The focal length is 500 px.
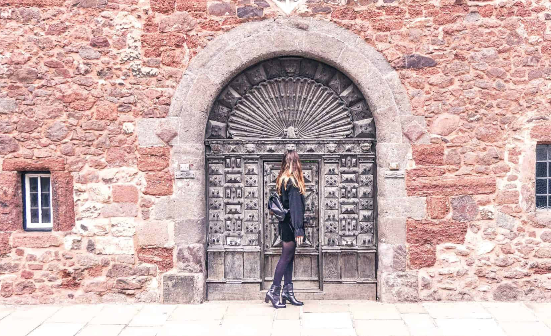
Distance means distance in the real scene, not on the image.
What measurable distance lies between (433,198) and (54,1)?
485 cm

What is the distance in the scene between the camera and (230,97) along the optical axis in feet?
19.6

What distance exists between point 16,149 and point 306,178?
3.35 metres

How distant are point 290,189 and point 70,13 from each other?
320 cm

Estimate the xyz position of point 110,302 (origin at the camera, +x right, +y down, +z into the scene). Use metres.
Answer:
(-1.90, 1.55, 5.86)

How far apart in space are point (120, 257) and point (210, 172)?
1.41 m

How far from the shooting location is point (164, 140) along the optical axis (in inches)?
227

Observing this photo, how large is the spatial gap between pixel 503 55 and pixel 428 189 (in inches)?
68.0

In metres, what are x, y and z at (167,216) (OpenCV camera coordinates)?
(-1.23, 0.56, 5.79)

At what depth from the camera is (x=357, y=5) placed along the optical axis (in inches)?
222

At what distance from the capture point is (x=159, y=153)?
578 centimetres

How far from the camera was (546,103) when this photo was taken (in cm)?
561

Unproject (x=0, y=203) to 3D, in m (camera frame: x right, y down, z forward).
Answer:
(-3.13, 0.40, 5.83)

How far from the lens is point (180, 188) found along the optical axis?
18.9 ft

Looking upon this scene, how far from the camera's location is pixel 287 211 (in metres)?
5.45

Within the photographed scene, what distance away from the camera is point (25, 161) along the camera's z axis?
582 centimetres

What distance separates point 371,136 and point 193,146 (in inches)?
81.9

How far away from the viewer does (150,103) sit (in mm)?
5761
